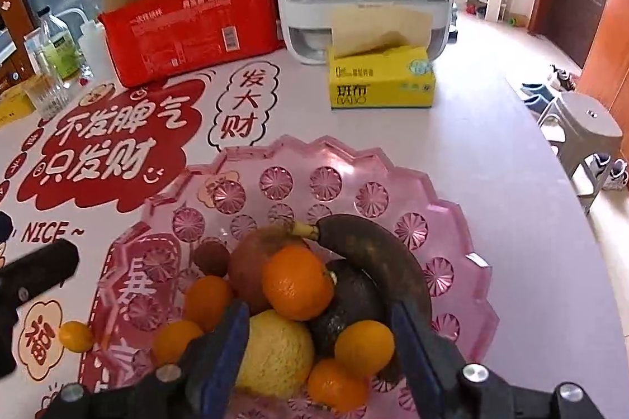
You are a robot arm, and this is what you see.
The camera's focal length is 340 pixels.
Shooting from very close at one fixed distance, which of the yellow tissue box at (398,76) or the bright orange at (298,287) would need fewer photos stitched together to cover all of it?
the bright orange

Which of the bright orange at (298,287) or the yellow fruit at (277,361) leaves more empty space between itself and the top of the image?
the yellow fruit

